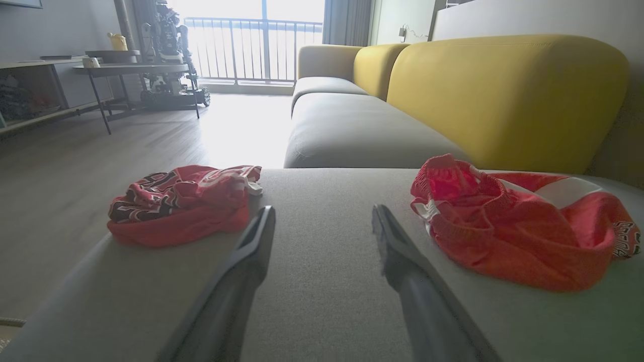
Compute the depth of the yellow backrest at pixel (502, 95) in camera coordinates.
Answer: That's 0.644 m.
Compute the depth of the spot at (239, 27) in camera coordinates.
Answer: That's 3.230 m.
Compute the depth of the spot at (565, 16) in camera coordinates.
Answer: That's 0.749 m.
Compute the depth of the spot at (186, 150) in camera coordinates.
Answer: That's 1.536 m.
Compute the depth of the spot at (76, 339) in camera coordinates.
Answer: That's 0.201 m.
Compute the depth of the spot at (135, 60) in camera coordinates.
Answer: That's 2.257 m.
